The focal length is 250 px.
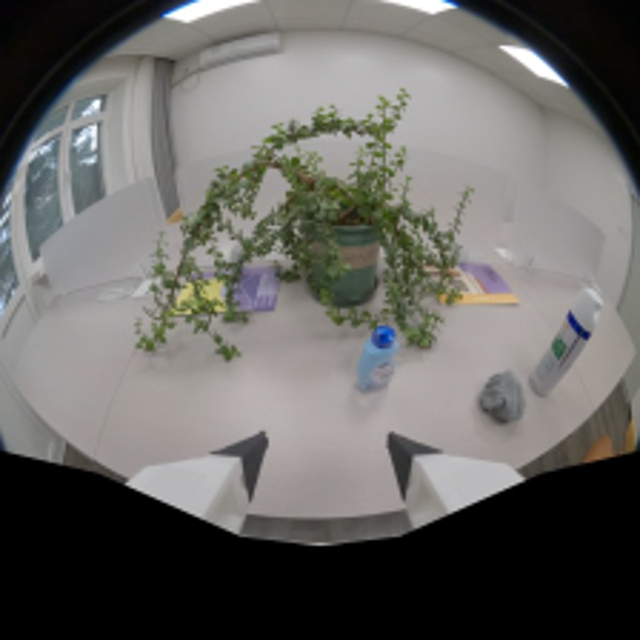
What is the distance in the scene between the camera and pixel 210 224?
0.363 m

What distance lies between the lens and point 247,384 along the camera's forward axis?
359 mm

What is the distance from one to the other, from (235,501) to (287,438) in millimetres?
225

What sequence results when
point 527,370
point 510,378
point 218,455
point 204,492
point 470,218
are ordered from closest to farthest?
point 204,492 → point 218,455 → point 510,378 → point 527,370 → point 470,218

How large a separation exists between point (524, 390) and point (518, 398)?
8.8cm

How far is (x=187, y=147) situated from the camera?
5.362 ft

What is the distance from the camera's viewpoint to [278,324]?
45.9cm

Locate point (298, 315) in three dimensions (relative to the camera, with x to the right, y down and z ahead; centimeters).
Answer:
(-4.1, -1.2, 47.5)

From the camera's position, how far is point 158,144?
1420 mm

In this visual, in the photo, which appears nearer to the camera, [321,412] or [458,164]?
[321,412]

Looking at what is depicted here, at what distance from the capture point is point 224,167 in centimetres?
36.0

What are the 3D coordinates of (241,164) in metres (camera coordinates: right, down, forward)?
(-0.175, -0.351, 0.455)

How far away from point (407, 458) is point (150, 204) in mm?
764

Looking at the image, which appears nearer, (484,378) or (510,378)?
(510,378)

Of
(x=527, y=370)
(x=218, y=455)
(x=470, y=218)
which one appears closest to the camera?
(x=218, y=455)

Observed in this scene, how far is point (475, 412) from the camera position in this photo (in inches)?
11.78

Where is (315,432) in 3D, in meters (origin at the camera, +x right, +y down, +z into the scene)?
(-0.006, 0.143, 0.300)

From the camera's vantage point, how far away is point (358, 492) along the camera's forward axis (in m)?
0.236

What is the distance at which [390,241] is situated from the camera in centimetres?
36.7

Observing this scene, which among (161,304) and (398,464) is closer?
(398,464)

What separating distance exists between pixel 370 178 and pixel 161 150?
7.578 ft

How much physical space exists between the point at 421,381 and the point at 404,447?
0.271m

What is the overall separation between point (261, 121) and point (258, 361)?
2.164 m
